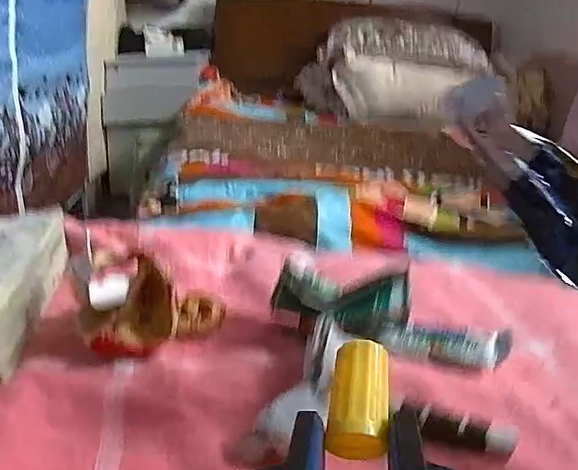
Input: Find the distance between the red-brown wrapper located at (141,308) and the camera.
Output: 21.7 centimeters
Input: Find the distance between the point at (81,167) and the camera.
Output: 159.9 centimeters
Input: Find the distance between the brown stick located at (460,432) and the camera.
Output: 16.9 centimeters
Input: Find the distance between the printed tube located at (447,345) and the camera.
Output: 22.7 centimeters
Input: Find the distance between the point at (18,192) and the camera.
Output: 106.5 centimeters
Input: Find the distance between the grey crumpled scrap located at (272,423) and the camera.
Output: 16.3 centimeters
